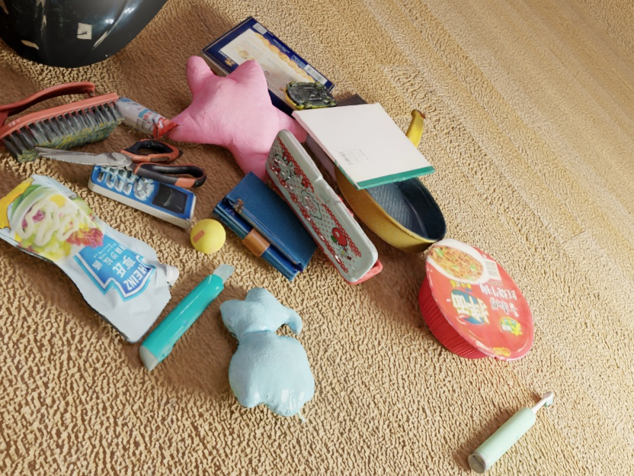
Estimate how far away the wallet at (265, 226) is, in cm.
88.6
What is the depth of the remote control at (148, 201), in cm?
81.1
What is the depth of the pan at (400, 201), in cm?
110.1
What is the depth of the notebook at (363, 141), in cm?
102.3
